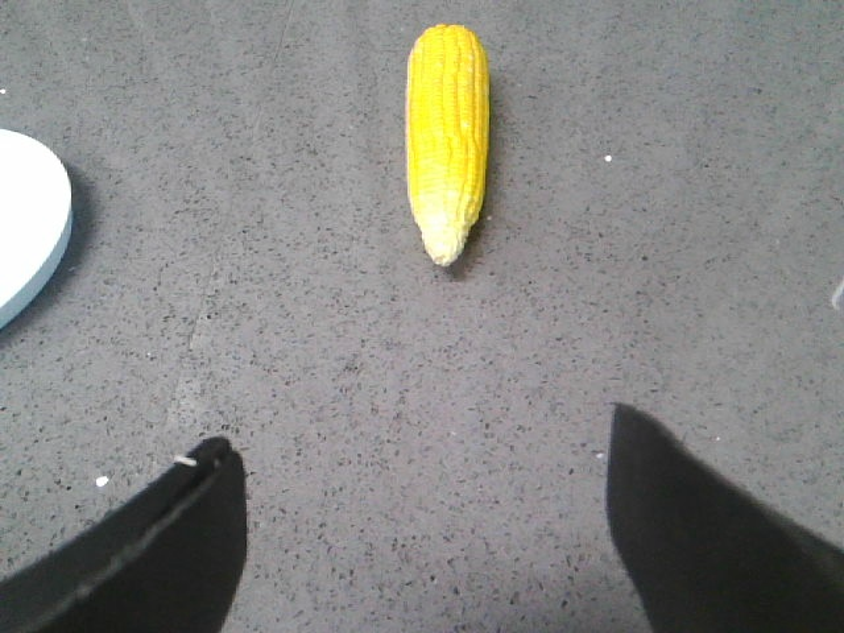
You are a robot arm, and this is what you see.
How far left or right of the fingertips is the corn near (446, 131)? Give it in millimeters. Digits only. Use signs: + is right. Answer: +11
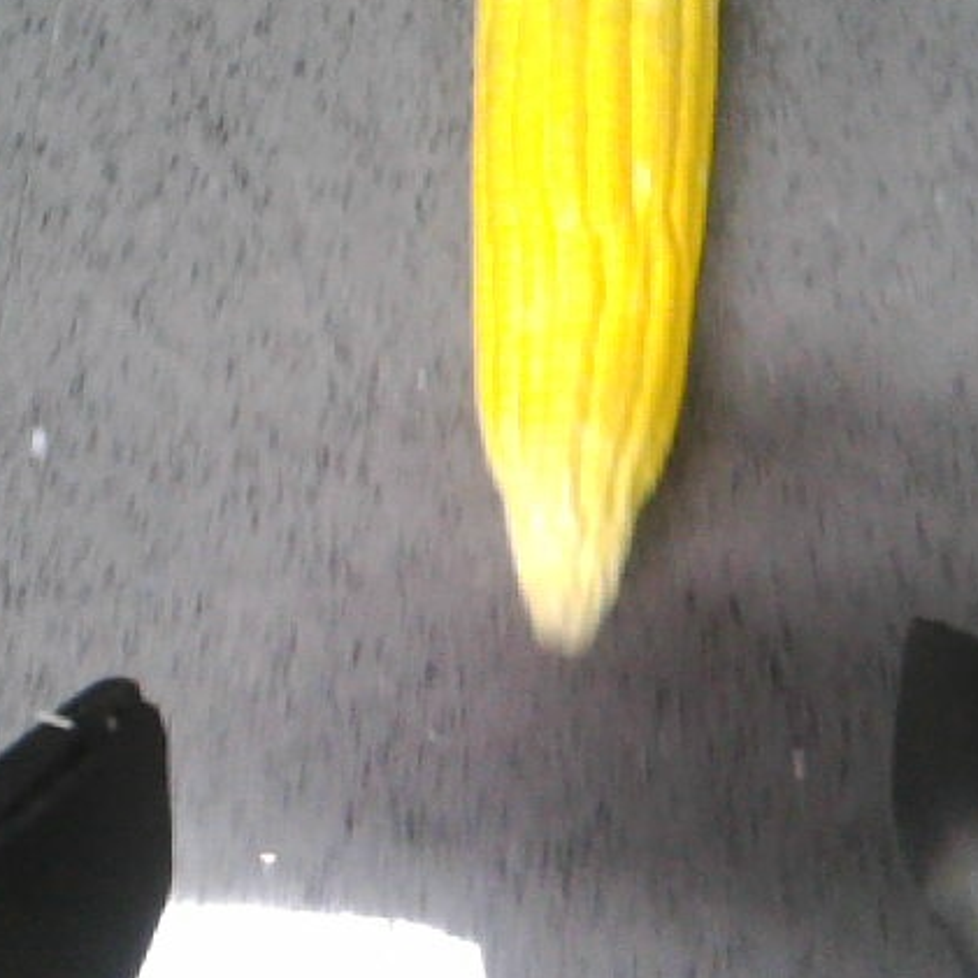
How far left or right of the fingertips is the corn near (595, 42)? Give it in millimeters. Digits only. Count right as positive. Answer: +11
